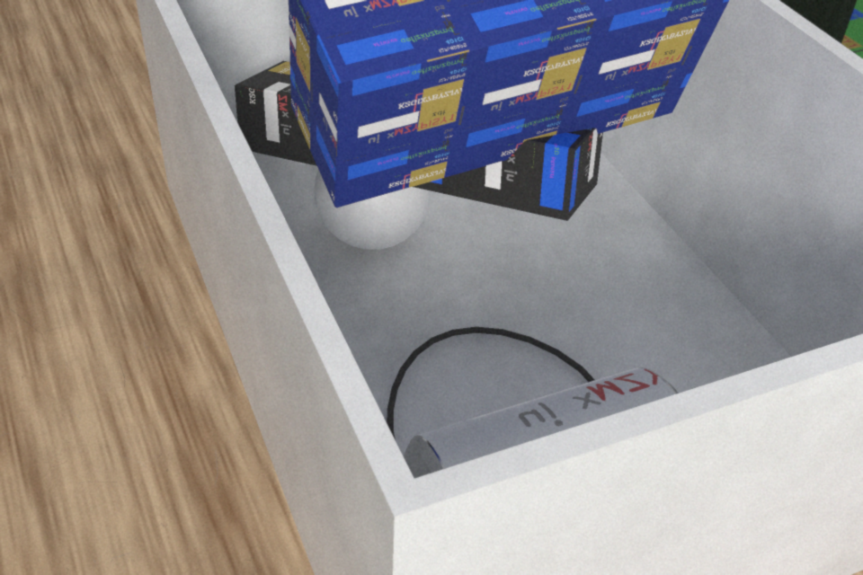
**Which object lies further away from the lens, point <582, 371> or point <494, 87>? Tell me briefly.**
point <582, 371>

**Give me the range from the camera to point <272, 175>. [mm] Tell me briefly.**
I'd estimate 657 mm.

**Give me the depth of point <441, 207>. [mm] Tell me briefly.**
Point <441, 207> sits about 640 mm away.

